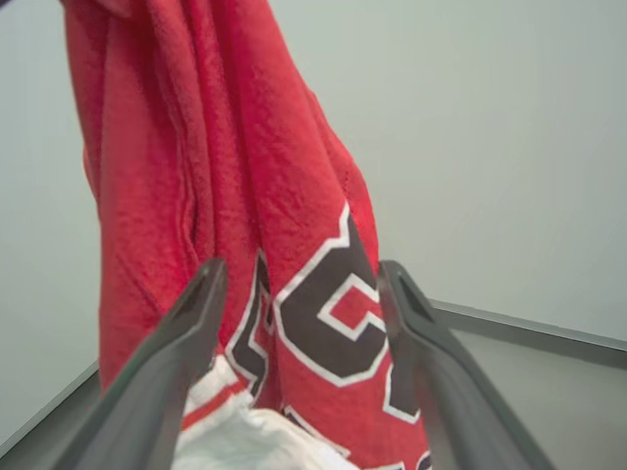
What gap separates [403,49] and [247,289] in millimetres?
511

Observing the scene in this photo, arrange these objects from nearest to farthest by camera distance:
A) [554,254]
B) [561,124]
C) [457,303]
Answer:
1. [561,124]
2. [554,254]
3. [457,303]

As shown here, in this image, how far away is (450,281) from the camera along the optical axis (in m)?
0.674

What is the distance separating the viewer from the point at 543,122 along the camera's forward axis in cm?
50.6

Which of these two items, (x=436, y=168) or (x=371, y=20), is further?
(x=436, y=168)

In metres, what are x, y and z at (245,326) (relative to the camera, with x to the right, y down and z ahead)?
(-0.023, 0.031, 0.124)

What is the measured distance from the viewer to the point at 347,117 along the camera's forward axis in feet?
1.992

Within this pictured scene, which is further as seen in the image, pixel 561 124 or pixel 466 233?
pixel 466 233

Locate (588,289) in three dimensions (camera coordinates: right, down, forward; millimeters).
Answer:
(412, 82, 585)

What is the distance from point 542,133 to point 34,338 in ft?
2.530

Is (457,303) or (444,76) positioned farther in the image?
(457,303)

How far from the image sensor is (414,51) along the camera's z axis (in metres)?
0.524

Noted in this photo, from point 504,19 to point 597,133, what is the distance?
18.3 cm

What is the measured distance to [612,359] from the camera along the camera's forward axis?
631mm

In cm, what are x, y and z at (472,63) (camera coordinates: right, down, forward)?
(20.6, -22.4, 50.5)

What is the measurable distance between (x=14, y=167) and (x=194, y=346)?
21.44 inches

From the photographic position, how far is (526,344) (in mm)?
696

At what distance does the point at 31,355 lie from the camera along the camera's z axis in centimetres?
52.4

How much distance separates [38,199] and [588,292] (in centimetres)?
81.7

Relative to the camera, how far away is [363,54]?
1.805ft

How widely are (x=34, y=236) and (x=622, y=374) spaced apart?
93.8 cm

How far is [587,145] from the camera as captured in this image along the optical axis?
49.8 centimetres

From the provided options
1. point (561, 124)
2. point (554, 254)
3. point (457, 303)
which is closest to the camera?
point (561, 124)
